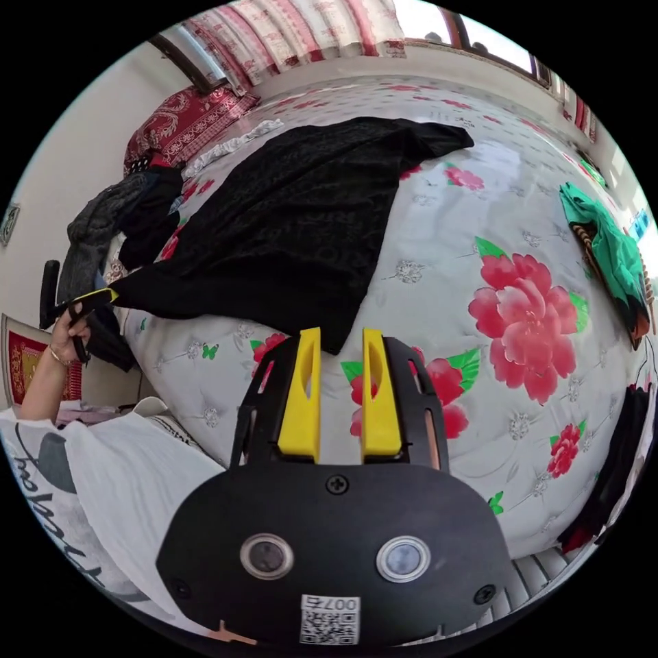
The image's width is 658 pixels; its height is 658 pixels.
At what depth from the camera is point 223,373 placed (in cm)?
24.4

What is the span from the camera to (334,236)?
0.242m

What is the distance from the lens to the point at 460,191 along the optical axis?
0.716 feet

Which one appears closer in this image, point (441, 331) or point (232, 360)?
point (441, 331)

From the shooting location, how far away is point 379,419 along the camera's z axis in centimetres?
6.7

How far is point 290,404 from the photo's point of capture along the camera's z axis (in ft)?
0.240

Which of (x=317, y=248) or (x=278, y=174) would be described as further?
(x=278, y=174)

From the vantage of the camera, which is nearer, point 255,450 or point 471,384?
point 255,450

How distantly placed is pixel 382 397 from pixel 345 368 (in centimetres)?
13.2

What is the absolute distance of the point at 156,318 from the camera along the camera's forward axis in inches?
13.11

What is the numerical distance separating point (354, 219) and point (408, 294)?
0.442 ft

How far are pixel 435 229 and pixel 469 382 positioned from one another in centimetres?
19.9

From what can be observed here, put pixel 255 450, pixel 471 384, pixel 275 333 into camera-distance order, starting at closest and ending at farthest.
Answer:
pixel 255 450, pixel 471 384, pixel 275 333

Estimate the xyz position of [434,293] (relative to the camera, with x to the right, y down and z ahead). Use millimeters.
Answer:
(121, -49, 200)

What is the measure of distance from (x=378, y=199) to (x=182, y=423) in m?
0.493

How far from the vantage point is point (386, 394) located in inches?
2.97

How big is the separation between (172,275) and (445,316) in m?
0.501

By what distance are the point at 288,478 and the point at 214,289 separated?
0.318m

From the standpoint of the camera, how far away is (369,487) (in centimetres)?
4.2

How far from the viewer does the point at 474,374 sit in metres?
0.168

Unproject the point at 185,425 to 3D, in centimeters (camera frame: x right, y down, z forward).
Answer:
(-24.8, 15.5, 25.4)

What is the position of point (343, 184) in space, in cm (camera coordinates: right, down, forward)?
(2.3, -25.6, 26.8)

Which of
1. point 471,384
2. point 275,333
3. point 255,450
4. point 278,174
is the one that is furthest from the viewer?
point 278,174
